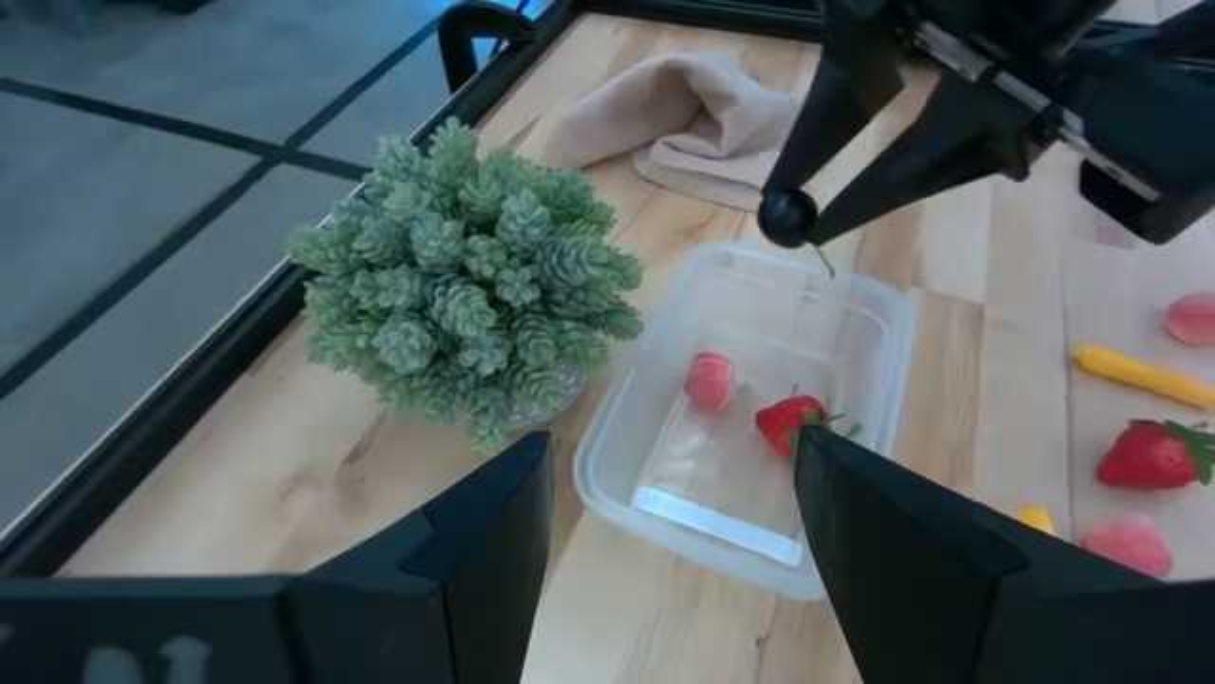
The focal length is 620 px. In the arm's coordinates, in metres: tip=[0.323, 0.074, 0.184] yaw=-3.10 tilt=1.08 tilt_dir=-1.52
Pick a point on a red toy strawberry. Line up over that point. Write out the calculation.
Red toy strawberry: pixel (800, 411)
Going straight down, the gripper lands: below the picture
Offset right in the picture ≈ 0.077 m
Offset up in the picture ≈ 0.119 m
Picture right, in the arm's axes = (cos(yaw), sin(yaw)) = (cos(-3.10), sin(-3.10)) = (-0.999, -0.042)
Picture up, in the arm's axes = (-sin(yaw), cos(yaw)) = (0.042, -0.999)
Move = offset right · picture right + offset up · picture up = 0.077 · (-0.999, -0.042) + 0.119 · (0.042, -0.999) = (-0.072, -0.122) m
Goal = tip + move = (0.323, 0.074) + (-0.072, -0.122) = (0.251, -0.048) m
Distance to move = √((-0.072)² + (-0.122)²) = 0.142 m
Already lined up (within 0.02 m)? 0.142 ≥ 0.02, so no
